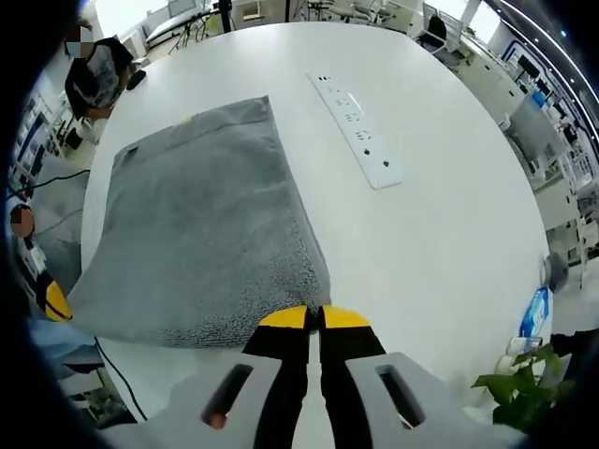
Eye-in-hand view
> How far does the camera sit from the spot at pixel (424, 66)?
41.8cm
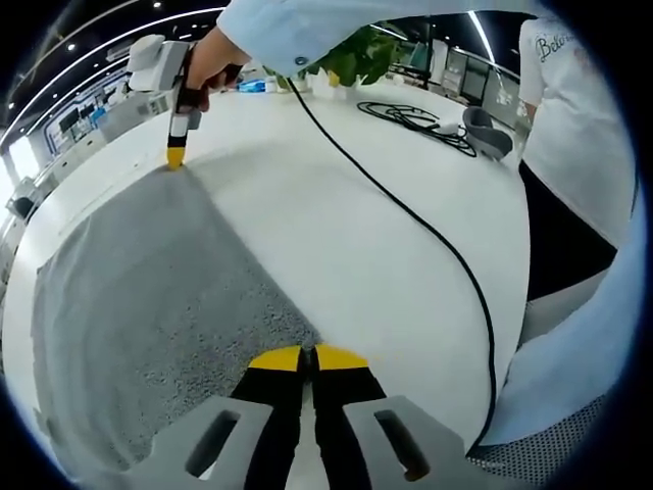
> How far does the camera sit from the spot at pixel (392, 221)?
19.5cm
